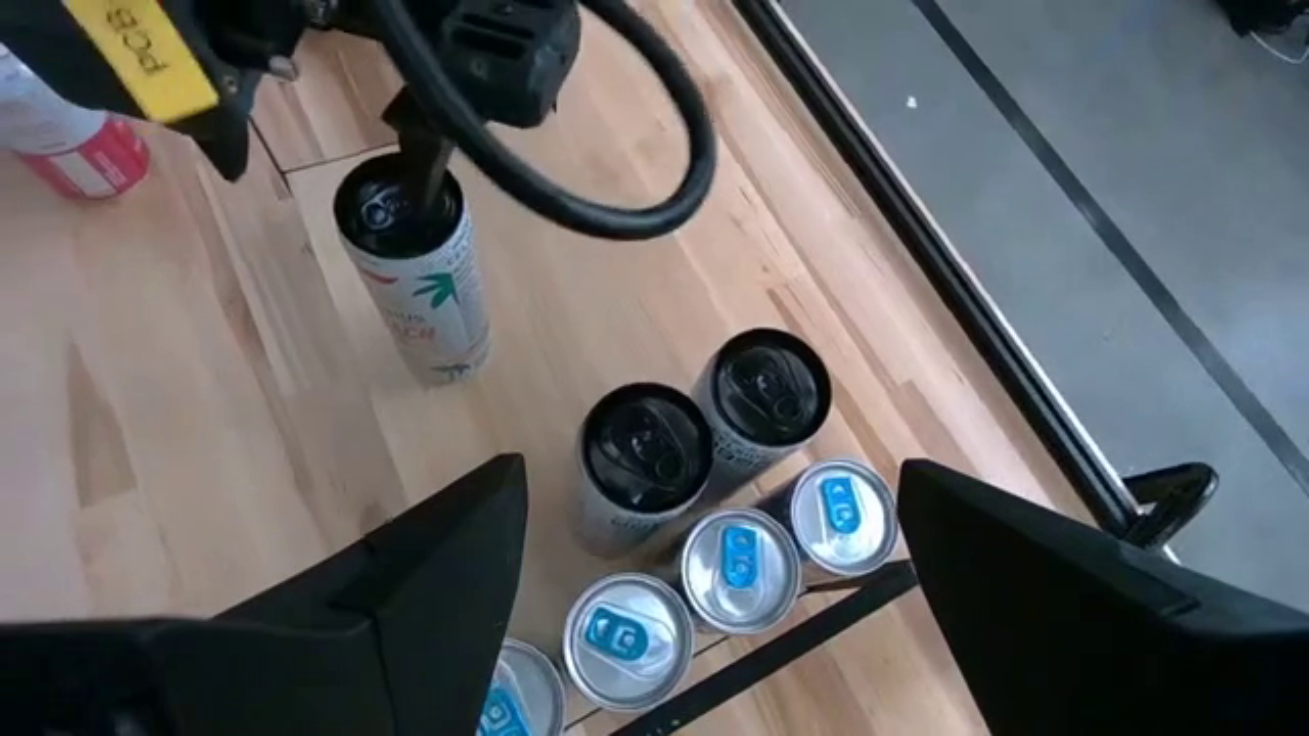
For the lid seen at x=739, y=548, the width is 5.0 centimetres.
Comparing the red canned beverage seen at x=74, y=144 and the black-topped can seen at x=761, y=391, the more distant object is the red canned beverage.
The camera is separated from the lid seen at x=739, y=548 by 28.0 centimetres.
